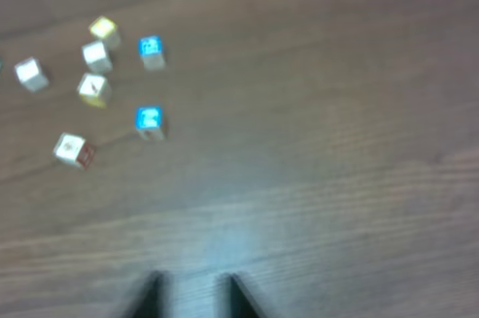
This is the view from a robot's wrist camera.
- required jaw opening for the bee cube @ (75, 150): 4.5 cm
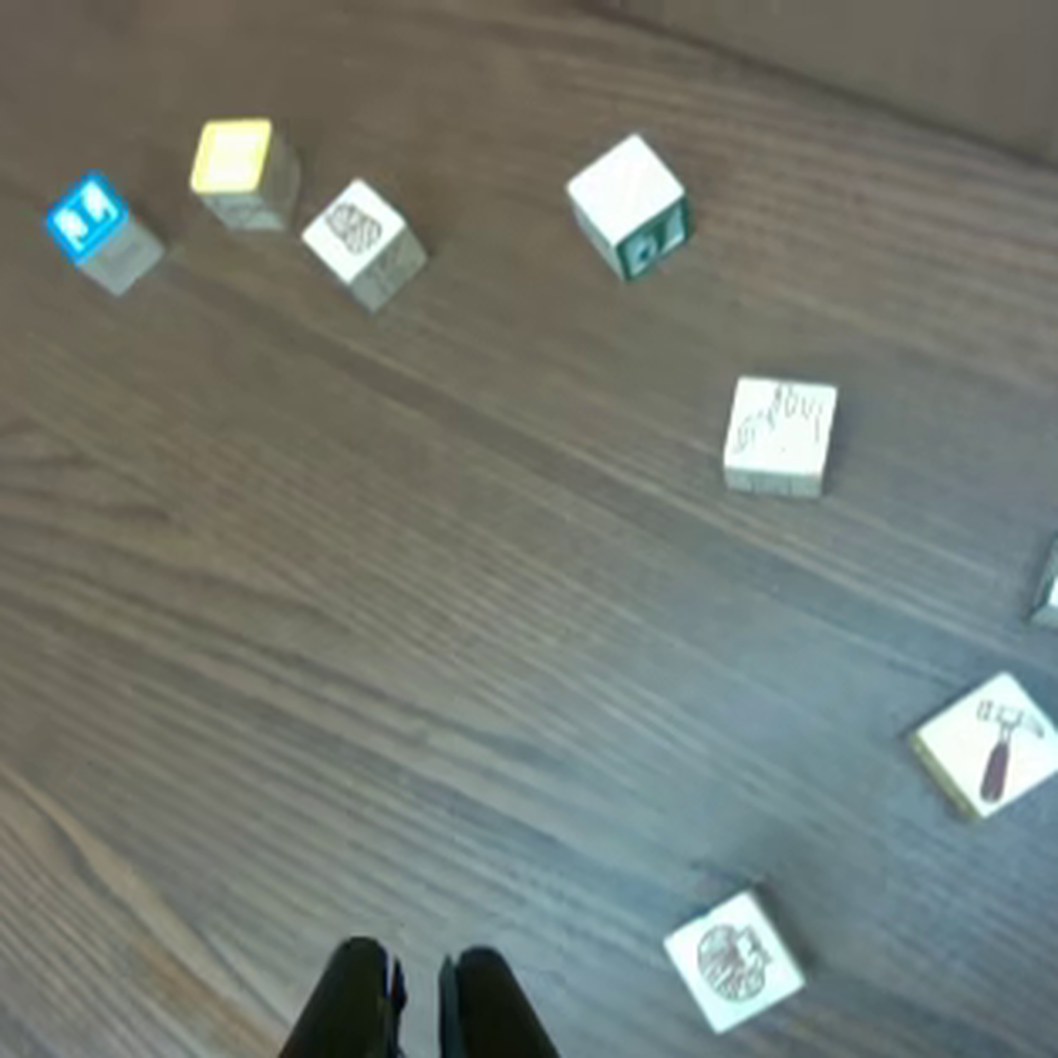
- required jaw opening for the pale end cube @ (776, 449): 3.0 cm
